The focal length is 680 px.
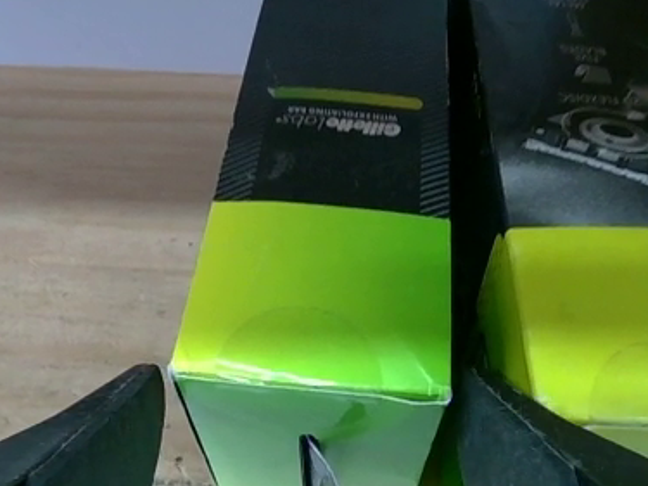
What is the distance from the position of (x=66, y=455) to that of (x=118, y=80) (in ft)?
0.862

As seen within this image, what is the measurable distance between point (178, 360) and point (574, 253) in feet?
0.270

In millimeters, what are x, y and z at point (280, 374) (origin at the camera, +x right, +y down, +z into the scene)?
(-8, 25, 127)

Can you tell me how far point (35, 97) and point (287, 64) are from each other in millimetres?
182

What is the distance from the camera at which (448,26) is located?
8.41 inches

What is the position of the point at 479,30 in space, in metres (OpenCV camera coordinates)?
(0.042, -0.057, 0.188)

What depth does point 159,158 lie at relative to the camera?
0.962 ft

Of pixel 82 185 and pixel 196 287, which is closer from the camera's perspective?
pixel 196 287

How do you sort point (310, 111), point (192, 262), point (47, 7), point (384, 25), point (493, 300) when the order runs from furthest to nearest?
1. point (47, 7)
2. point (192, 262)
3. point (384, 25)
4. point (310, 111)
5. point (493, 300)

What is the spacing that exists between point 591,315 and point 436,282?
3.0 centimetres

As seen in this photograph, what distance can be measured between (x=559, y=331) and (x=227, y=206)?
0.243 feet

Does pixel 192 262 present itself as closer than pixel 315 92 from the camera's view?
No

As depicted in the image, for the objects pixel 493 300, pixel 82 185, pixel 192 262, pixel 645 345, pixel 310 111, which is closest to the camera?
pixel 645 345

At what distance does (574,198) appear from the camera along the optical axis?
0.150 metres

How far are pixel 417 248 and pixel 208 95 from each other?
0.200 meters

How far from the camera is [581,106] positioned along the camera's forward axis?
168 millimetres

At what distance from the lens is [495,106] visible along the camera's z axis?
16.9cm

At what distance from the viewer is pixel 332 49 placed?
187mm

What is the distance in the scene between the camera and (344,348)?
0.130 m

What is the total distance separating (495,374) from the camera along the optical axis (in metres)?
0.133

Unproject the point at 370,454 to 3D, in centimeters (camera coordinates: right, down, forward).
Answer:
(1.0, 4.6, 14.6)

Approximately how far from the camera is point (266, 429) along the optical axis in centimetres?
14.1

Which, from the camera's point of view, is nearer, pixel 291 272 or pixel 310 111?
pixel 291 272
